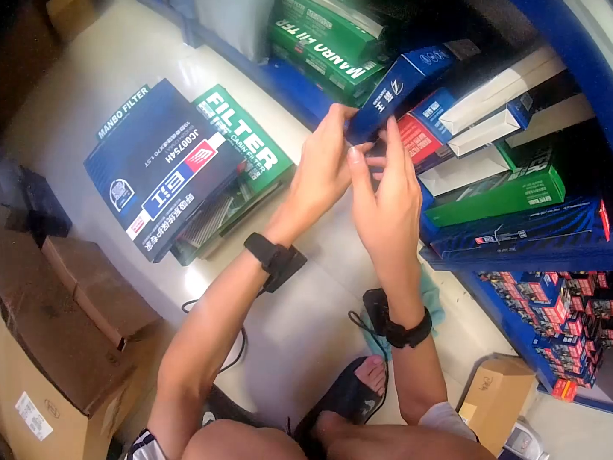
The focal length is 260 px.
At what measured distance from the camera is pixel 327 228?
561 mm

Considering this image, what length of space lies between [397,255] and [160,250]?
0.319 m

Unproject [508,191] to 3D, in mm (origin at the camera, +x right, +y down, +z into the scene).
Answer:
(281, -60, 288)

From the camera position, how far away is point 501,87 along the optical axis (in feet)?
0.606

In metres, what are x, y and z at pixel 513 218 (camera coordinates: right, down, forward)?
(0.286, -0.021, 0.284)

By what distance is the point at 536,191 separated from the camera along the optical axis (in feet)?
0.774

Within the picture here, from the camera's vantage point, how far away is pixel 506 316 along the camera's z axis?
0.529 metres

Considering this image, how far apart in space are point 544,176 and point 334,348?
19.91 inches

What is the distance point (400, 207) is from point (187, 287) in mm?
449

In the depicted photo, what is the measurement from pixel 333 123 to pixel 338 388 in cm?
52.4

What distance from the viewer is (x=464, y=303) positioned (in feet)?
1.933

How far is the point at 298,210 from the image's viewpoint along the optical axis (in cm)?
30.6

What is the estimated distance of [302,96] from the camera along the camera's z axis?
504 mm

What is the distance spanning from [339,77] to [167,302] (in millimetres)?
545

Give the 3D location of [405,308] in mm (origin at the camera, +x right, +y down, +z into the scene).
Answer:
(108, 87, 266)

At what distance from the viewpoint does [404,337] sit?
28.1cm

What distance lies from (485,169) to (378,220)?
259 millimetres

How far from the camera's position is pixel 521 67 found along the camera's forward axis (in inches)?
5.90
